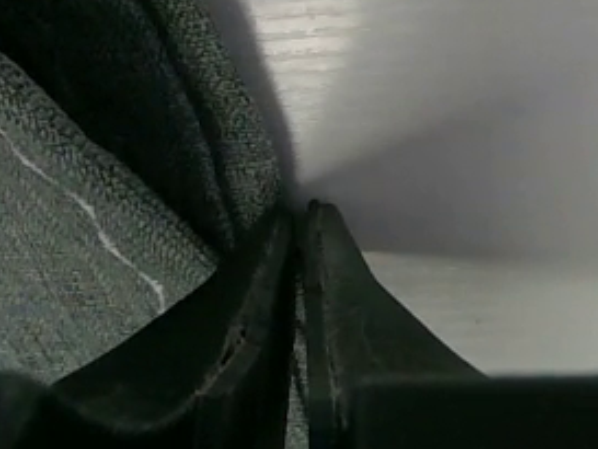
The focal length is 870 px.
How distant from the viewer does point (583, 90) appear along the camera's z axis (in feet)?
0.401

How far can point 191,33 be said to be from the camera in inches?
5.10

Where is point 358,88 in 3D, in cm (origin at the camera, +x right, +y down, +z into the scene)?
(0.9, -2.1, 13.2)

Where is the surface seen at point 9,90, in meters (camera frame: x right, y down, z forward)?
(-0.045, -0.021, 0.134)

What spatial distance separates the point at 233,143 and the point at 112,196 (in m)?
0.022

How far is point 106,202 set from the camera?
0.146 meters

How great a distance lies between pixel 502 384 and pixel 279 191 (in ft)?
0.368

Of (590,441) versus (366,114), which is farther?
(366,114)

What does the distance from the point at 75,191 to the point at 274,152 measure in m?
0.034

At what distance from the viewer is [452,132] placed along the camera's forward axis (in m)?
0.132

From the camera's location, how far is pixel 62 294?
167 mm

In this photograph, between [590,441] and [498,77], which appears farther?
[498,77]

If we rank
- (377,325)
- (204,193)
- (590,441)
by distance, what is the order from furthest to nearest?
(204,193) > (377,325) > (590,441)

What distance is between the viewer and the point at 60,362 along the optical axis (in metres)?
0.181

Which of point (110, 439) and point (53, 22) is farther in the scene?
point (53, 22)

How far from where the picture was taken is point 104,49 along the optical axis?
0.132 metres

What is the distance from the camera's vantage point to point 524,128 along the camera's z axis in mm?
128

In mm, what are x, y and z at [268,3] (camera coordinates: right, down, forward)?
(-5, -33, 128)

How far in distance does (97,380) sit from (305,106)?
0.223ft

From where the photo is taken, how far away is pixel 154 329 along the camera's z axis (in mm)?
95

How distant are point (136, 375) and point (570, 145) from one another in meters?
0.077

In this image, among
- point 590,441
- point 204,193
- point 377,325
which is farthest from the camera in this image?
point 204,193
